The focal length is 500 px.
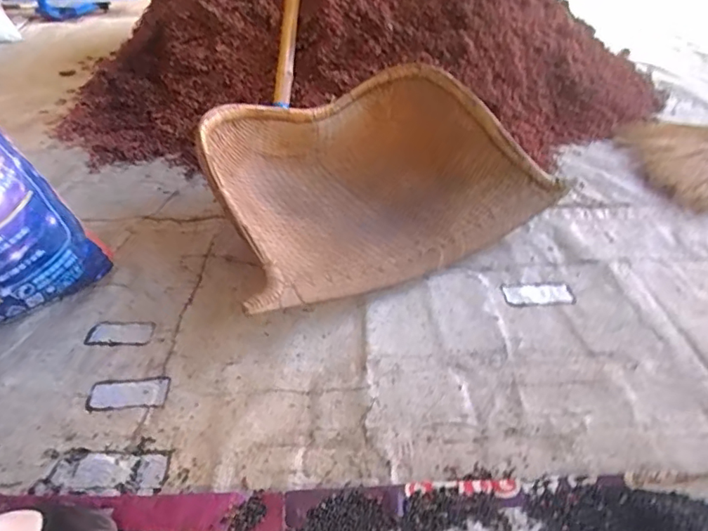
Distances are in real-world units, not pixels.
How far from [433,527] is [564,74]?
4.055 ft

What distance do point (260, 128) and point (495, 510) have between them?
0.898 meters

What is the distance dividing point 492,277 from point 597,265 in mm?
195

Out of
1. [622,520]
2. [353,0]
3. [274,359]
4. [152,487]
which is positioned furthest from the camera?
[353,0]

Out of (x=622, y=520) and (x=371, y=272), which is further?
(x=371, y=272)

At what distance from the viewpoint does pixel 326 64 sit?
1.351 metres

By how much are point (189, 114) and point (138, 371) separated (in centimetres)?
90.3

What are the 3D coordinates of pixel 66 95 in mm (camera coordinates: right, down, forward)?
(-1050, -622, 1840)

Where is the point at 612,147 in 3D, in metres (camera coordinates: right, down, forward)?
(0.659, -0.300, 1.286)

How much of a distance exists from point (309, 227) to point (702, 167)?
3.013 feet

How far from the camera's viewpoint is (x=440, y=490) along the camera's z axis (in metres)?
0.607

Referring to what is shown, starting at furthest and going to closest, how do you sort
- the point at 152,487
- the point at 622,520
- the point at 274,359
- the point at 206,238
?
1. the point at 206,238
2. the point at 274,359
3. the point at 152,487
4. the point at 622,520

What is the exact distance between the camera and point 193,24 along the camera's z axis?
1431mm

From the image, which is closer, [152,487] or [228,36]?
[152,487]

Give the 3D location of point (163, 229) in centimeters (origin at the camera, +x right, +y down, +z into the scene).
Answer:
(-41.9, -8.0, 110.9)

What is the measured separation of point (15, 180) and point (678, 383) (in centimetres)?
100.5

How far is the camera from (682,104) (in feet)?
4.788

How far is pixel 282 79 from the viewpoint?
1.353 meters

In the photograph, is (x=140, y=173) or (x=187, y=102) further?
(x=187, y=102)

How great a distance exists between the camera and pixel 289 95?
52.94 inches

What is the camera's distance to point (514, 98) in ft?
4.322

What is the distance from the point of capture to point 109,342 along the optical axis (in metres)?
0.838

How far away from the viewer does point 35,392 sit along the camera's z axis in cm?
76.2
